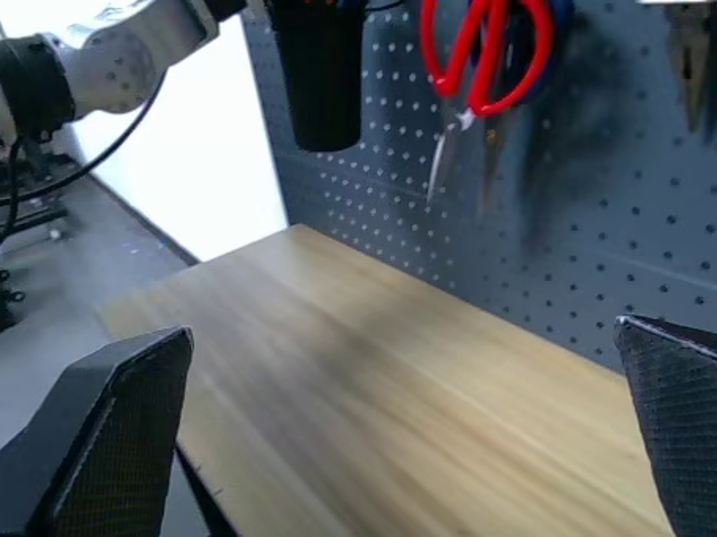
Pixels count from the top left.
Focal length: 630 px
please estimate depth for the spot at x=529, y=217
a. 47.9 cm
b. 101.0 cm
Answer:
a.
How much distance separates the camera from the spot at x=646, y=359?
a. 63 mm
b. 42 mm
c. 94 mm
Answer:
c.
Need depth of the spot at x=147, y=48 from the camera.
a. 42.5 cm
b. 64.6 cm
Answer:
a.
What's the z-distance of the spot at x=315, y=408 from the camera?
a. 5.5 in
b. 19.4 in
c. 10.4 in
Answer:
b.
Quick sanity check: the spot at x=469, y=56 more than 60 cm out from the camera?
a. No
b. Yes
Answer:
a.
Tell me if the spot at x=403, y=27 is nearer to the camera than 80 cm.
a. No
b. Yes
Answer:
b.
